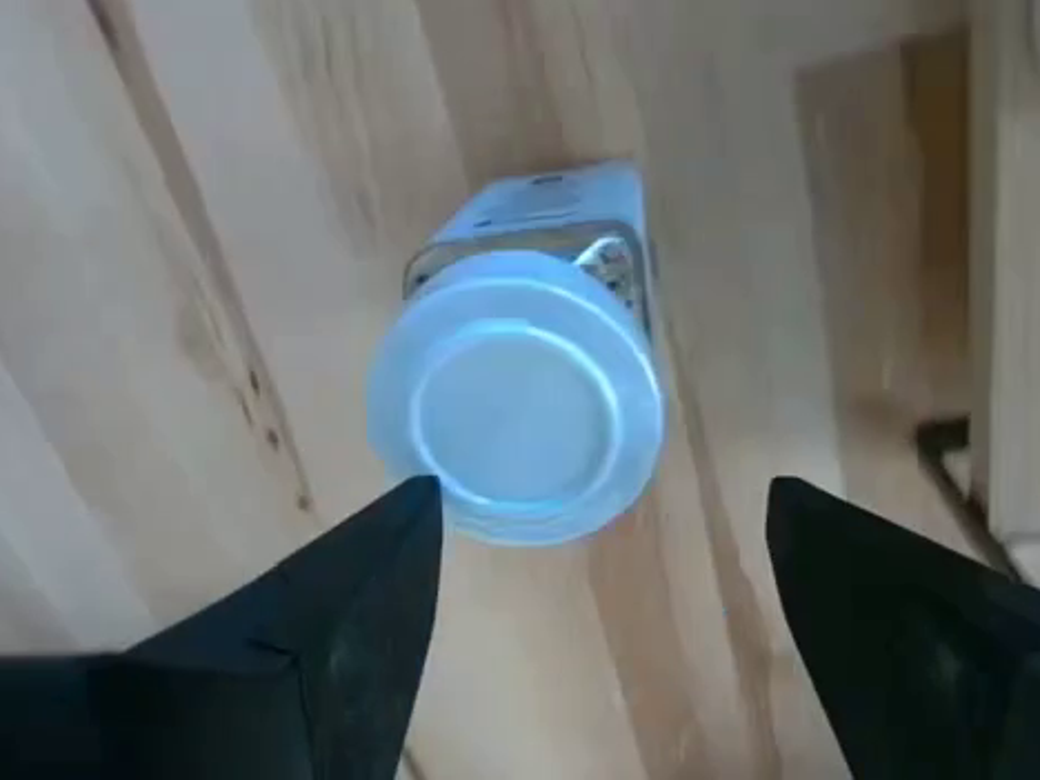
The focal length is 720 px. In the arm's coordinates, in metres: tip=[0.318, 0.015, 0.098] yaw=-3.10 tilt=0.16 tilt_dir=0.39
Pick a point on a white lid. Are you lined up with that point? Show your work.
White lid: pixel (516, 414)
Spot straight below the gripper: (609, 505)
Error right in the image: about -0.014 m
Error up in the image: about 0.016 m
Image right, in the arm's axes = (cos(yaw), sin(yaw)) = (cos(-3.10), sin(-3.10)) = (-0.999, -0.042)
Image up, in the arm's axes = (-sin(yaw), cos(yaw)) = (0.042, -0.999)
Move = error right * image right + error up * image up = -0.014 * (-0.999, -0.042) + 0.016 * (0.042, -0.999) = (0.015, -0.015) m
Goal = tip + move = (0.318, 0.015) + (0.015, -0.015) = (0.333, 0.000) m
Distance to move = sqrt(0.015^2 + (-0.015)^2) = 0.021 m
Lined up (within 0.02 m)? 0.021 >= 0.02, so no
